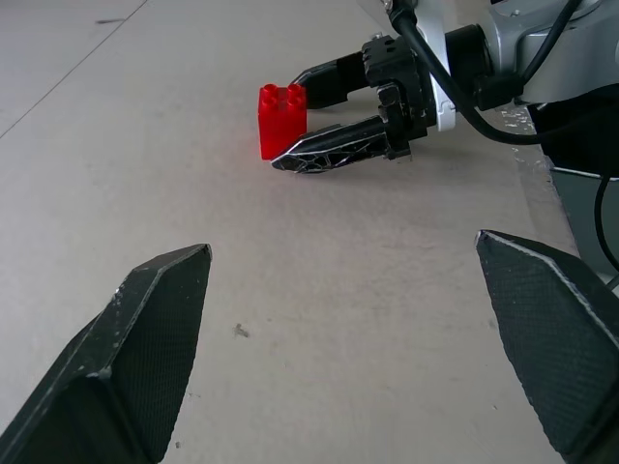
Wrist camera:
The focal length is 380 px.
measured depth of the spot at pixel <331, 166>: 24.5 cm
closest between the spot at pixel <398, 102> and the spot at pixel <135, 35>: the spot at pixel <398, 102>
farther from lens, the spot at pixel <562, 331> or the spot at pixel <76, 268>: the spot at pixel <76, 268>
